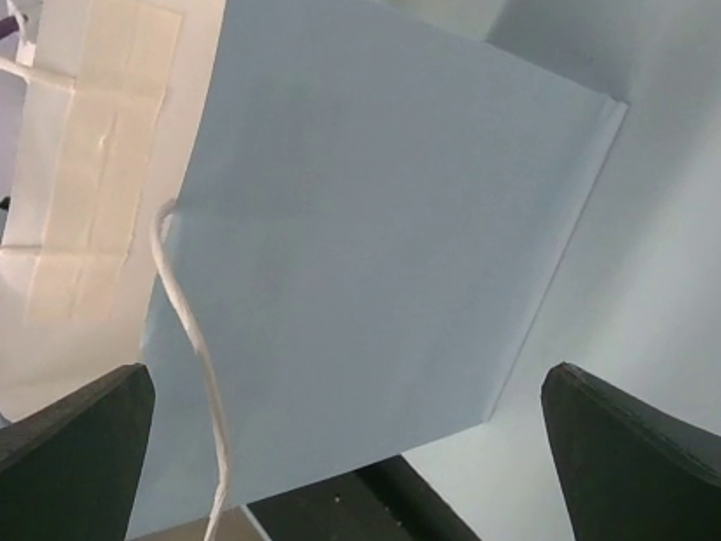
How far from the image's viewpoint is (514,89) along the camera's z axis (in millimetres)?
295

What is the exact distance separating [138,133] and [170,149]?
0.65 inches

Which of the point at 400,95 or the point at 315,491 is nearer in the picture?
the point at 400,95

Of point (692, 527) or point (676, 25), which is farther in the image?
point (676, 25)

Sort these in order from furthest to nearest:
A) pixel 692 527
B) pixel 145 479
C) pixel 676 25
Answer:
pixel 676 25 > pixel 145 479 > pixel 692 527

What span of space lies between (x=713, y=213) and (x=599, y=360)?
0.099 meters

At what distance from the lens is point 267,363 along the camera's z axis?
0.256m

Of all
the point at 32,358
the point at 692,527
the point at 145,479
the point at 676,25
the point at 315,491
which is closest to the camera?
the point at 692,527

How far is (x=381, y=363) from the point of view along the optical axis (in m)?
0.316

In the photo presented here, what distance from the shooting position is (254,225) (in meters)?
0.219

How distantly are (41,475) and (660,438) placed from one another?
9.0 cm

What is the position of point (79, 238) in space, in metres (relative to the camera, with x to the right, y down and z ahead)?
(-0.125, -0.015, 0.300)

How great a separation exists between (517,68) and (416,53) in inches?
2.71

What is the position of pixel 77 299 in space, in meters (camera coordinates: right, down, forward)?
(-0.131, 0.013, 0.312)

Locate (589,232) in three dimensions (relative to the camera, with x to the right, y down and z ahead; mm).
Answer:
(130, -22, 393)

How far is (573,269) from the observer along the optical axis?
400mm

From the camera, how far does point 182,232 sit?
200mm

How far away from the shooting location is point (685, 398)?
0.357m

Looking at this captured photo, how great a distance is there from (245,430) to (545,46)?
287 mm

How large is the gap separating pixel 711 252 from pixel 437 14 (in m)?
0.234

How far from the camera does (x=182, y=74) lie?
29.7cm

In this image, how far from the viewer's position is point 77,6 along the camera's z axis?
25.8cm

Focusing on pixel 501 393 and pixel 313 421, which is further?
pixel 501 393
